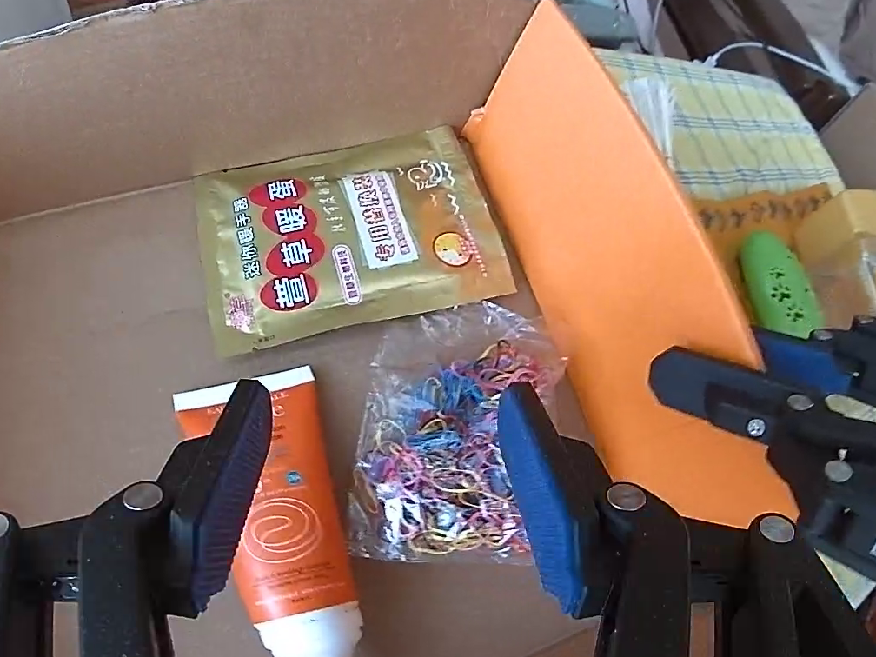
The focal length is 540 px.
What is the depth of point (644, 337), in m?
0.165
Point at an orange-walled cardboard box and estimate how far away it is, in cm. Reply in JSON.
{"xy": [605, 254], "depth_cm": 18.1}
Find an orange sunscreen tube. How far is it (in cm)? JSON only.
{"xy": [292, 532], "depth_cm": 14.9}
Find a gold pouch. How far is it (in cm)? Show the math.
Location: (353, 241)
Endpoints: (202, 269), (487, 205)
Size in the image = √((487 - 202)² + (269 - 205)²) = 292 px
Physical size ≈ 12.5 cm
Distance = focal length × physical size / size in the image = 540 × 12.5 / 292 = 23.1 cm
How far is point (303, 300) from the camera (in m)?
0.203
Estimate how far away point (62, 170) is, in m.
0.198
